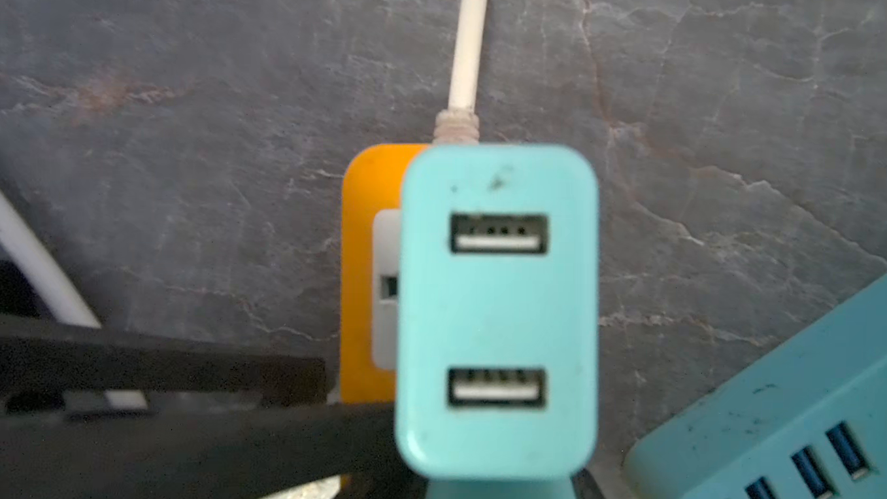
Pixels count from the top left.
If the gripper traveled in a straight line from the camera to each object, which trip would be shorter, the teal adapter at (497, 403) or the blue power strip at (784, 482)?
The teal adapter.

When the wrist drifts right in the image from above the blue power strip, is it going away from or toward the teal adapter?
Away from.

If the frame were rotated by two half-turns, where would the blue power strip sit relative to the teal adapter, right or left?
Right.

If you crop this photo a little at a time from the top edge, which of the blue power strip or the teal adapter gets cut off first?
The teal adapter.

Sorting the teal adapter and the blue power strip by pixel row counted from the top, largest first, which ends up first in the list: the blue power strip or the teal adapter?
The blue power strip.

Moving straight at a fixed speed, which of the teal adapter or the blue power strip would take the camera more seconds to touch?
The blue power strip.

